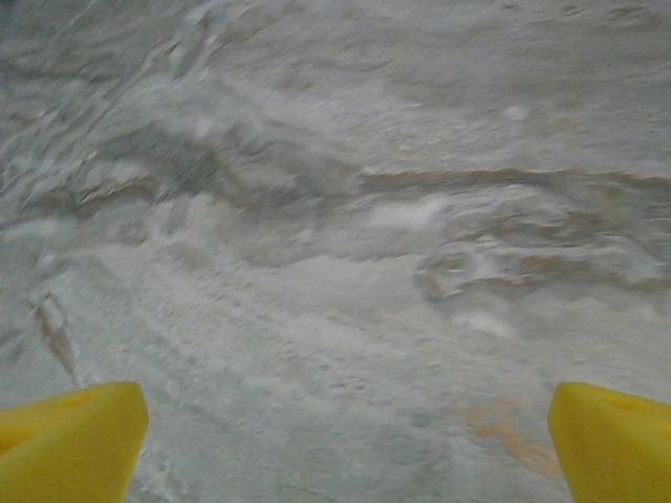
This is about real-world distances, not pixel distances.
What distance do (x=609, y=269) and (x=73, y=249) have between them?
26.5 cm

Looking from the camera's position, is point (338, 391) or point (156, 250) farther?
point (156, 250)

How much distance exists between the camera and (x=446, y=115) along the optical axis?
0.222m

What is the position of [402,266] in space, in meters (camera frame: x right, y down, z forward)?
(0.032, 0.007, 0.190)

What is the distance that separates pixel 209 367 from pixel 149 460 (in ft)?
0.144

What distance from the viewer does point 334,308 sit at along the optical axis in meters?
0.187

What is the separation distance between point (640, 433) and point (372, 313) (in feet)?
0.397

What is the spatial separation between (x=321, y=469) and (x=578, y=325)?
120 mm

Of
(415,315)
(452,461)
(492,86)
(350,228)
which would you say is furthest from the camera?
(492,86)

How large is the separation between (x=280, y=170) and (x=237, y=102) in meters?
0.061

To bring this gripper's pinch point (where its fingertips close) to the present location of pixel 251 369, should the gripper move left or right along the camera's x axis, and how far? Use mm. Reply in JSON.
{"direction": "left", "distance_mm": 38}

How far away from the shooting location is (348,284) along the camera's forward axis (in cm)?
19.1

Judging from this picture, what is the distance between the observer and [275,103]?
244 mm

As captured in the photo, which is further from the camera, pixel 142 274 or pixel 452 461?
pixel 142 274

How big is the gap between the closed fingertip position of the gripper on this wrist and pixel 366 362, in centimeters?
8.4

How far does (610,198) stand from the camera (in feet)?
0.618

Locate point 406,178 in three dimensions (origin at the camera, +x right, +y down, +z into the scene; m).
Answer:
(0.037, -0.037, 0.210)

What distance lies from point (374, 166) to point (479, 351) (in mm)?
105

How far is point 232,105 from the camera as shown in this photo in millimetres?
249

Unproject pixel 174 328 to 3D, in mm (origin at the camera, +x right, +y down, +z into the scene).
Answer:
(-75, 36, 195)

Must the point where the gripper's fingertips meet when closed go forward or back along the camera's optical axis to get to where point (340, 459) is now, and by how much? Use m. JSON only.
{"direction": "forward", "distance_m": 0.069}

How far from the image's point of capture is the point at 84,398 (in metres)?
0.083

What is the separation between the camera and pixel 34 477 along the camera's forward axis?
0.063m

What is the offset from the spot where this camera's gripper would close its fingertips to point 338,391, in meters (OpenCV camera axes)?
(0.000, 0.024, 0.079)

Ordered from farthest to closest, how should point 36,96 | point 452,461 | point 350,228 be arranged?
point 36,96 > point 350,228 > point 452,461

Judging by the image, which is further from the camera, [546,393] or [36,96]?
[36,96]

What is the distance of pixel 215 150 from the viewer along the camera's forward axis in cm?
23.7
